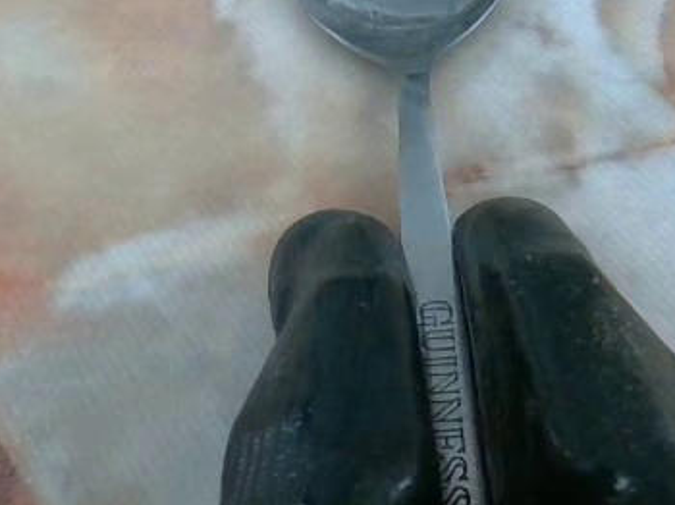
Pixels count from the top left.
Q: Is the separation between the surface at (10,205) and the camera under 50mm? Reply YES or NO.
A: NO.
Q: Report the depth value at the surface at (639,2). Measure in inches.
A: It's 5.4in away.
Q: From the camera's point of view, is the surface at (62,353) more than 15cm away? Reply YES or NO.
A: NO.
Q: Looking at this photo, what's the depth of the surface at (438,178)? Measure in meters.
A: 0.116m or so.
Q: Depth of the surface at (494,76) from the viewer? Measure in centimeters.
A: It's 12.9cm away.
